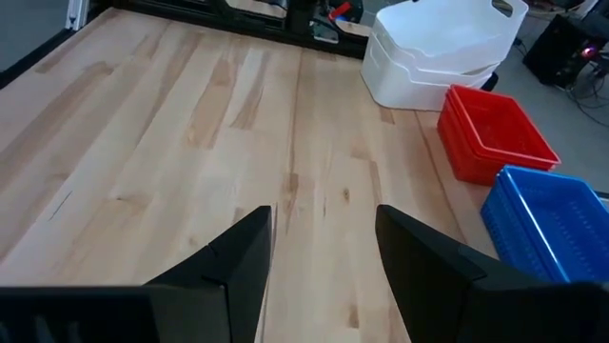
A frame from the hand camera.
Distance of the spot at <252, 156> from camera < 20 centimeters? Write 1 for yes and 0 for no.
0
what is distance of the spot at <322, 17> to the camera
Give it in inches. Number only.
25.6
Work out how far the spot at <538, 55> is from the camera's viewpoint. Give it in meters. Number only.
2.903
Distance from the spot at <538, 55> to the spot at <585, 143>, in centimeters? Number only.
118.6
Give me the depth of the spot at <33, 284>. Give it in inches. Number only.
9.6
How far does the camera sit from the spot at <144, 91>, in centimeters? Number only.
43.4
